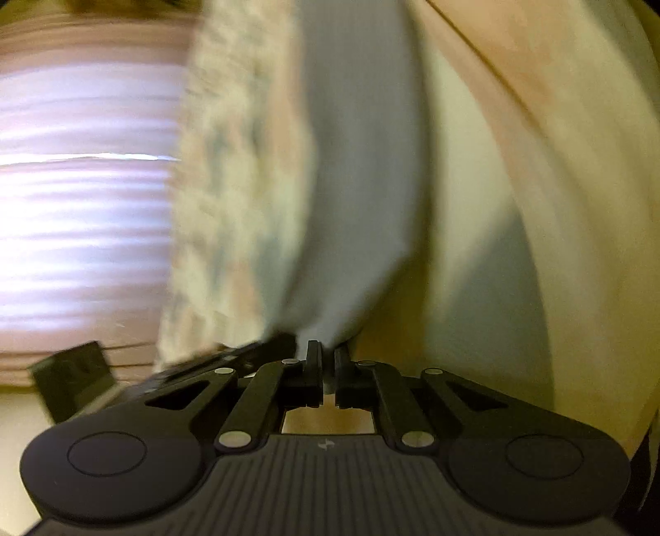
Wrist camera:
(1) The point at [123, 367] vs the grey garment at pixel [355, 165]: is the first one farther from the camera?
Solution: yep
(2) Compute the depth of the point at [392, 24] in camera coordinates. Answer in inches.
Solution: The camera is 6.1 in from the point at [392, 24].
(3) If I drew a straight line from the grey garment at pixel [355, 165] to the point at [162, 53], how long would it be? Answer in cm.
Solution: ~223.3 cm
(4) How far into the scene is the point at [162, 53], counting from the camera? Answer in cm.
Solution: 145.4 cm, roughly.
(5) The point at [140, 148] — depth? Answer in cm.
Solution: I'd estimate 153.2 cm.
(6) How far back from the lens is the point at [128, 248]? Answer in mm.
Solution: Around 1602 mm.
